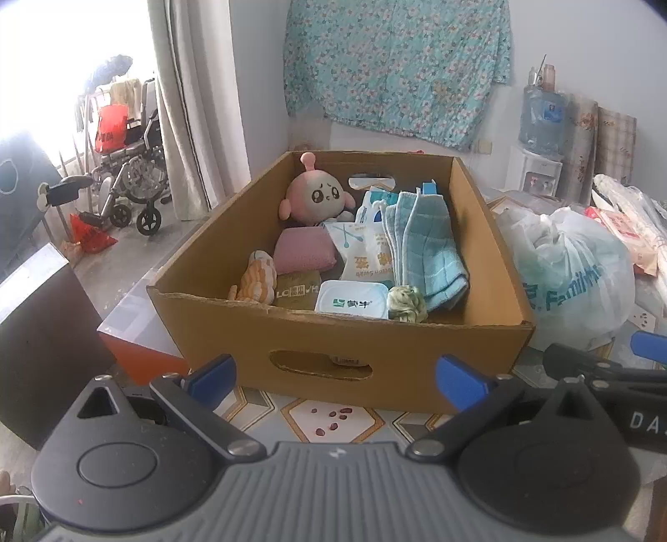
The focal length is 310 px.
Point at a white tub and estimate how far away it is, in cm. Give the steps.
Position in the image: (352, 301)
Edge pixels: (318, 294), (386, 301)
Apparent span = √((386 − 318)² + (301 − 294)²) = 68 px
True span ≈ 6.1 cm
Depth = focal length × true span / apparent span = 310 × 6.1 / 68 = 27.8 cm
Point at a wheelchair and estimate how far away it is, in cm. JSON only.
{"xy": [129, 184], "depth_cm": 140.7}
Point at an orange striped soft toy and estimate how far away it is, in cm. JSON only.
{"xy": [257, 282], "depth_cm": 32.6}
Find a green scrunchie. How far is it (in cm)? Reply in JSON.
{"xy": [407, 298], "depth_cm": 27.3}
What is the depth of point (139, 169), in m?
1.422
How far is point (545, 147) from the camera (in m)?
1.338
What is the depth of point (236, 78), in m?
1.188
